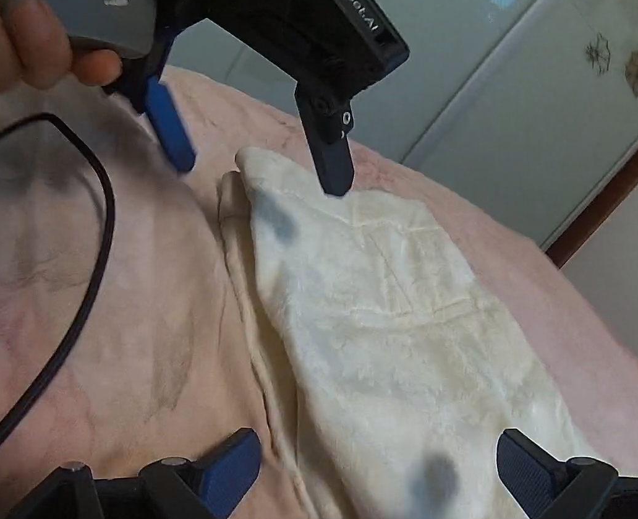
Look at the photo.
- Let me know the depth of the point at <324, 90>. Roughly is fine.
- about 17 cm
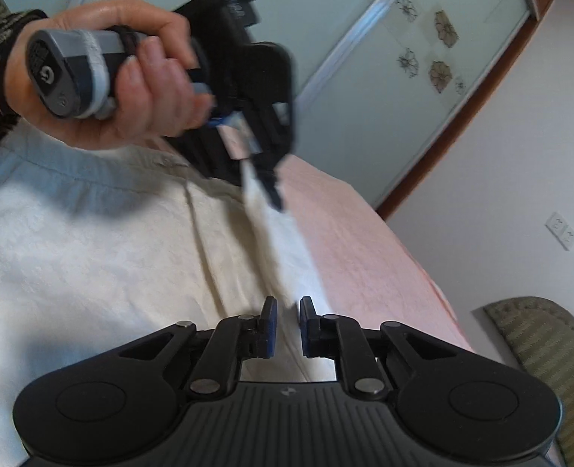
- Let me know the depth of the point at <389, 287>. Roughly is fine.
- about 46 cm
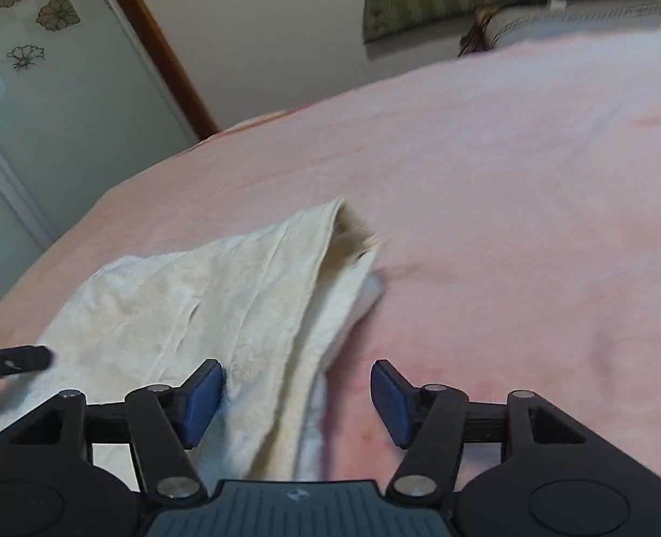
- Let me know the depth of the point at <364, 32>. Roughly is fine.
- about 126 cm
